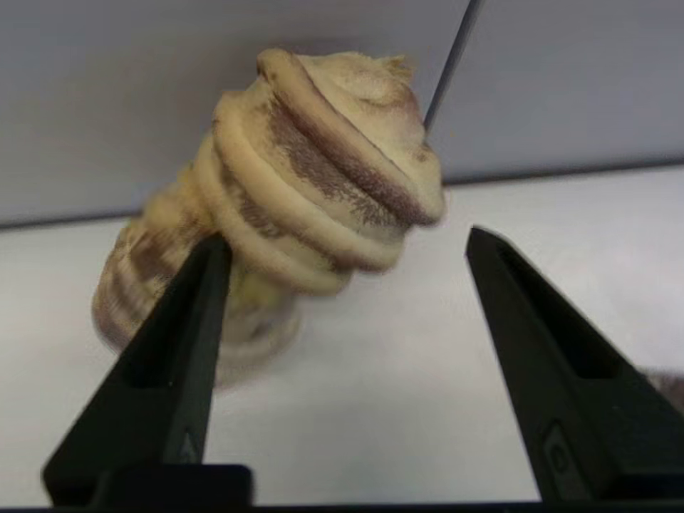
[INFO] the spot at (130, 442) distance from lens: 6.6cm
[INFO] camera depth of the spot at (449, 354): 21.7cm
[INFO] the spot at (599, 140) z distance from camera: 21.3cm
